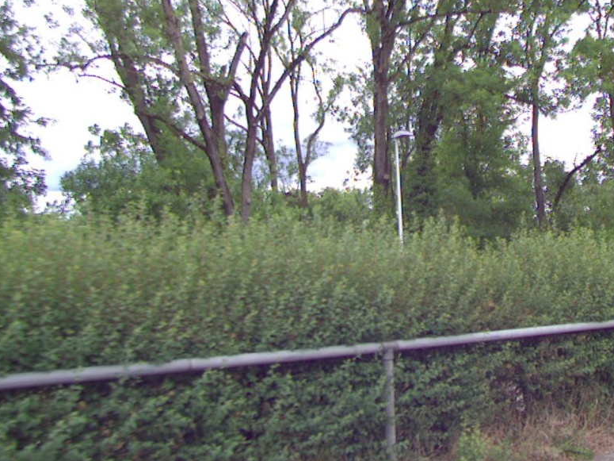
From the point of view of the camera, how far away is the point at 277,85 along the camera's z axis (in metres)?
21.5

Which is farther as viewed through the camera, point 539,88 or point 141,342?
point 539,88

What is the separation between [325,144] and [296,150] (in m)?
2.34

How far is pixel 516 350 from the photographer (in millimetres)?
5543

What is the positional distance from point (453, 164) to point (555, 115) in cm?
1161

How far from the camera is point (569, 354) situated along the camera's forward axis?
18.8 ft

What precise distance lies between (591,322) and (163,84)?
2141 centimetres

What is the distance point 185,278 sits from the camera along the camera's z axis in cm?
421

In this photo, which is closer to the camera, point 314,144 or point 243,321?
point 243,321

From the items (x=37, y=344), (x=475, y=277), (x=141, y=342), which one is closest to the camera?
(x=37, y=344)

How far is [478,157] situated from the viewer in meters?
33.6

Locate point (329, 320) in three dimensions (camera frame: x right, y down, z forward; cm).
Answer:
(13, 48, 436)

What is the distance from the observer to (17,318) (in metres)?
3.48

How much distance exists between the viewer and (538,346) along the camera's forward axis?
18.2 feet

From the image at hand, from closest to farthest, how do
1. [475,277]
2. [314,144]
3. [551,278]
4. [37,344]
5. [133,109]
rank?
1. [37,344]
2. [475,277]
3. [551,278]
4. [133,109]
5. [314,144]

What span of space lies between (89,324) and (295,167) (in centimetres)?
3257

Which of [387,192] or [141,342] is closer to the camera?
[141,342]

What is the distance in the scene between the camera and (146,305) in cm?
391

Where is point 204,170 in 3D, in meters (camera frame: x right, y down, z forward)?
(-3.02, -1.74, 24.02)

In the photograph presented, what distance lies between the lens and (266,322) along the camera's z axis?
4.20 meters

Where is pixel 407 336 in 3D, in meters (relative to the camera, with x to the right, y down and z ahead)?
(0.61, 0.61, 4.65)

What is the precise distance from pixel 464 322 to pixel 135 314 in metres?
2.15

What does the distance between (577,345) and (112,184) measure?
14524 mm
